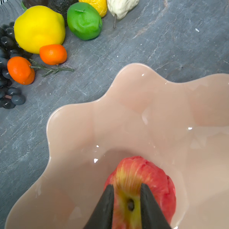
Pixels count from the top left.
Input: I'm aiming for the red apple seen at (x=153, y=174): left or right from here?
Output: Right.
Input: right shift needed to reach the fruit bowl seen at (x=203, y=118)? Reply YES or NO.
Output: YES.
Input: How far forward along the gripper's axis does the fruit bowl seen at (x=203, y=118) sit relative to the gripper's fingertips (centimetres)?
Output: 6.3 centimetres.
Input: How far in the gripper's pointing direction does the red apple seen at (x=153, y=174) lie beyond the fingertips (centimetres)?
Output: 0.9 centimetres.
